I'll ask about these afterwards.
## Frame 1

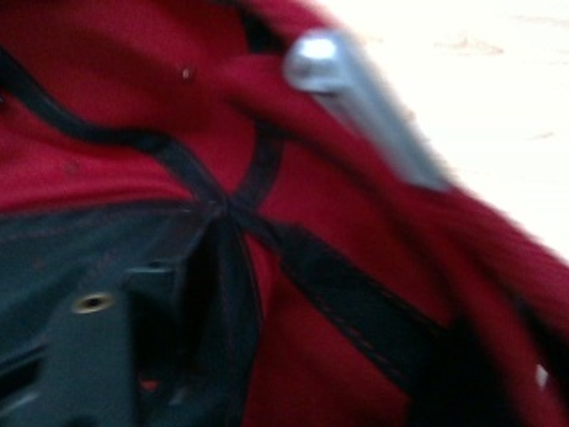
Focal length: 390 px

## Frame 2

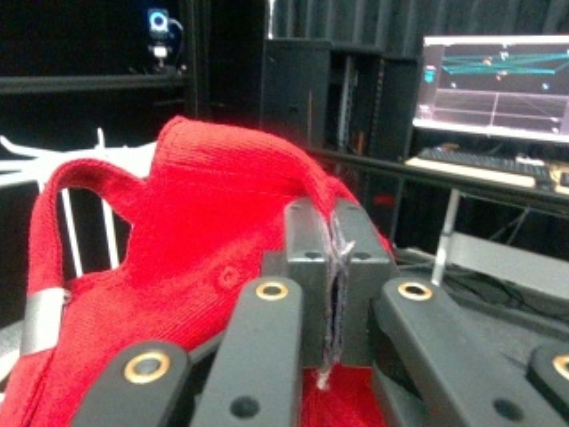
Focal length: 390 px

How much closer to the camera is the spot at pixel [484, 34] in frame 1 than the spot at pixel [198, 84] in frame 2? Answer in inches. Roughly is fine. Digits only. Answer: 52
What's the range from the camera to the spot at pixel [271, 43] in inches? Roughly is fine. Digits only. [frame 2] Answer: 65
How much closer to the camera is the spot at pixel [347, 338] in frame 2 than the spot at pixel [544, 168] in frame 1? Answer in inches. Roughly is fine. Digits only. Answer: 4
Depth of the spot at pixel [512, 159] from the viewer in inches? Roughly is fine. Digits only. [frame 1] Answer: 7
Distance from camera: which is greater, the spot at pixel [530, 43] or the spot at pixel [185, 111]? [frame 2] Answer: spot at pixel [185, 111]
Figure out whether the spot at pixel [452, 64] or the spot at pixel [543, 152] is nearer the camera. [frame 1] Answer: spot at pixel [543, 152]
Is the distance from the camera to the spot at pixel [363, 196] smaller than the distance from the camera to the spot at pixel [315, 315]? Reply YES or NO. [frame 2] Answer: NO
